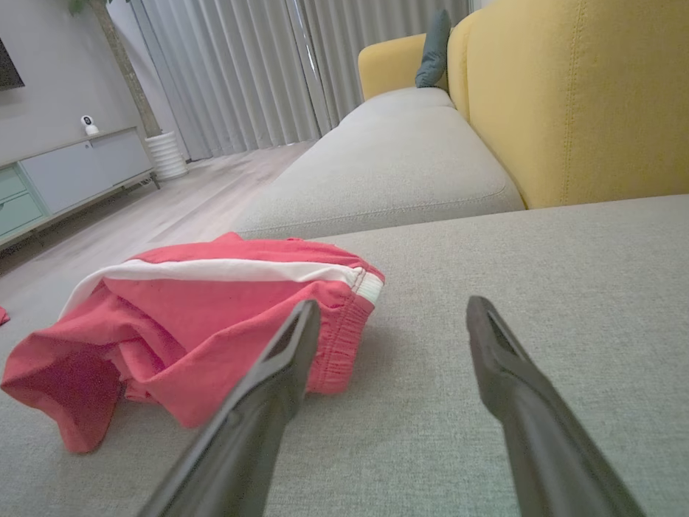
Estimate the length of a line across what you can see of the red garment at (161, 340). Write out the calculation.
Physical size ≈ 21.4 cm
Edge pixels: (1, 379), (382, 288)
Size in the image = √((382 - 1)² + (379 - 288)²) = 392 px
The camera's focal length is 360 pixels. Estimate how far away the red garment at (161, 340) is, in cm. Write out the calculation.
Distance = focal length × physical size / size in the image = 360 × 21.4 / 392 = 19.7 cm
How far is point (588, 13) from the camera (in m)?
0.42
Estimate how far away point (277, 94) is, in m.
3.49
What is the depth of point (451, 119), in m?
1.16
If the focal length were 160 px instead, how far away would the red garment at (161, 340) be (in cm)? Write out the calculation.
Distance = focal length × physical size / size in the image = 160 × 21.4 / 392 = 8.7 cm
